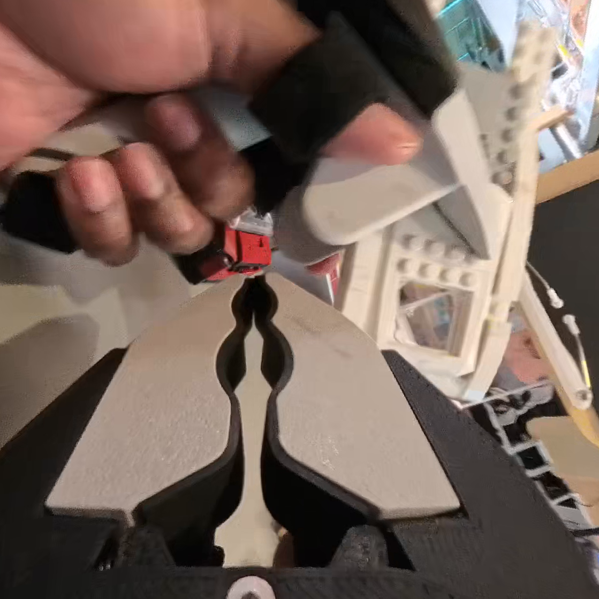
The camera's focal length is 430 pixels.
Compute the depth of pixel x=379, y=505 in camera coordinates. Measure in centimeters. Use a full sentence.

Looking through the camera, pixel x=379, y=505 is about 7 centimeters away.

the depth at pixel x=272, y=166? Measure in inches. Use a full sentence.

The depth of pixel x=272, y=166 is 6 inches.

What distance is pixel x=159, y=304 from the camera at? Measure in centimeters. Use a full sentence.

In this image, the depth of pixel x=159, y=304 is roughly 21 centimeters.

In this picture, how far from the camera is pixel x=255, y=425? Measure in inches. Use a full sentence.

The depth of pixel x=255, y=425 is 9 inches.

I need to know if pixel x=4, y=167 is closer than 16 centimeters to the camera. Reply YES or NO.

YES

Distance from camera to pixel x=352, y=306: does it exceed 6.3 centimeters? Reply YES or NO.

YES

